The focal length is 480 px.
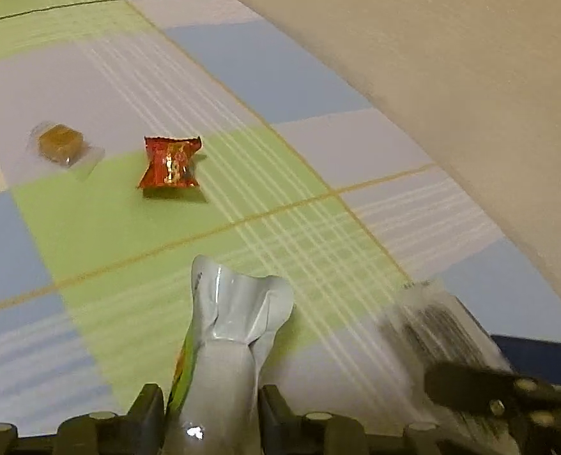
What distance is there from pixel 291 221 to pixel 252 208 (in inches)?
0.92

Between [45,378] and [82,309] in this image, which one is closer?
[45,378]

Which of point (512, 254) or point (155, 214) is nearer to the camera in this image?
point (155, 214)

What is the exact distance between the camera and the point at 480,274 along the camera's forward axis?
299 mm

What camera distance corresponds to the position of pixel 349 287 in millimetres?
255

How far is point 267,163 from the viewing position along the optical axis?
30.1cm

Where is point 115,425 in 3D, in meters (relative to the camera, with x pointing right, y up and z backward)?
(-0.036, -0.043, -0.094)

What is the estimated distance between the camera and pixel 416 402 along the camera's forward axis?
0.220m

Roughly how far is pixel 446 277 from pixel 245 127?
0.537 feet

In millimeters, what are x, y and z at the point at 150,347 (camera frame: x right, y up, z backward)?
(-56, -52, -197)

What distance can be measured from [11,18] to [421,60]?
345 mm

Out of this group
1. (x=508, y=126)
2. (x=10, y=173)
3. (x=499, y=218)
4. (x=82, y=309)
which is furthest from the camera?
(x=499, y=218)

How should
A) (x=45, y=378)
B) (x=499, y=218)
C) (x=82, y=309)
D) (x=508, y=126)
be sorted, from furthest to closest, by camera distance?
(x=499, y=218) → (x=508, y=126) → (x=82, y=309) → (x=45, y=378)

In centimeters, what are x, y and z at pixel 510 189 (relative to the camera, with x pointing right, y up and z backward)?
(17.5, 3.2, -33.3)

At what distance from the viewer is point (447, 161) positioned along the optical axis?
1.203 ft

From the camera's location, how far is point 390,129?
0.378m

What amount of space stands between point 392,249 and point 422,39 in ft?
0.585

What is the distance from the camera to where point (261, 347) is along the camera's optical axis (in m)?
0.158

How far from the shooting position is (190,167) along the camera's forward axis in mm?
277

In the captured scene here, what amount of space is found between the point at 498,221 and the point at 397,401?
19.4 cm

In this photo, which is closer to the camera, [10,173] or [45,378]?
[45,378]

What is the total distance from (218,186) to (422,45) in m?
0.206

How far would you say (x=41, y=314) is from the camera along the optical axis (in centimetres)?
18.9
